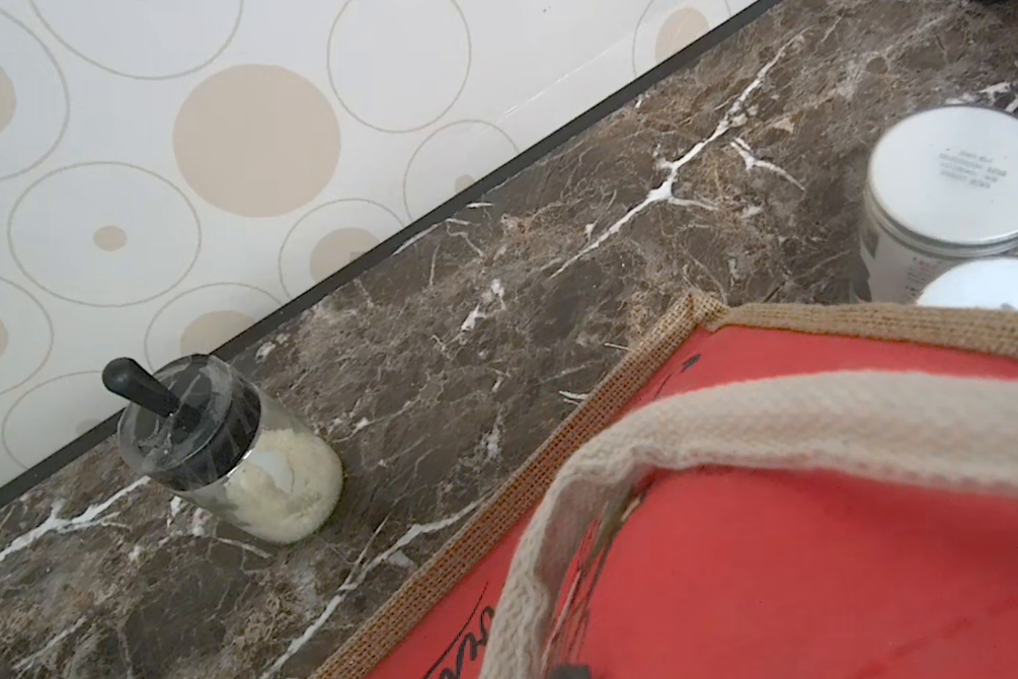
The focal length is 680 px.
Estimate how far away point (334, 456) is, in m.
0.42
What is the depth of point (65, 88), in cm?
38.7
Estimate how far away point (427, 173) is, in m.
0.55
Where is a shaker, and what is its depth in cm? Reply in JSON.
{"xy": [207, 436], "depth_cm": 33.1}
